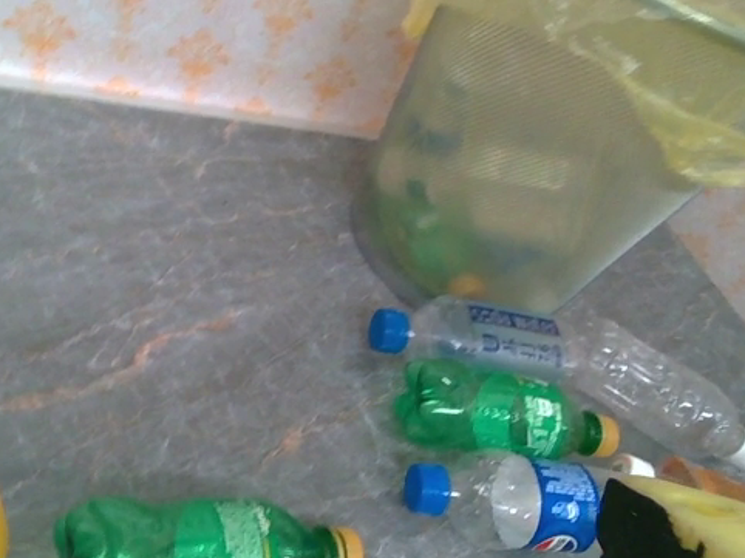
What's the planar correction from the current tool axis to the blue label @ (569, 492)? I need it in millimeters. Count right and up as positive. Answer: [166, -201]
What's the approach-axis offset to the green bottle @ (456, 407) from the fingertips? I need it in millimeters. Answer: 252
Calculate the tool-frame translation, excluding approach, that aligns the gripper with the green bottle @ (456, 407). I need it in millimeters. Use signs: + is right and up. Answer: [103, -170]
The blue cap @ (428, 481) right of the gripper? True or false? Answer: true
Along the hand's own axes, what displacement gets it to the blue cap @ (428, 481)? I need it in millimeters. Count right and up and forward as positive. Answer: [80, -193, 210]
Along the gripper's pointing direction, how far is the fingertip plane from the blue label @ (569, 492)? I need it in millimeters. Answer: 209
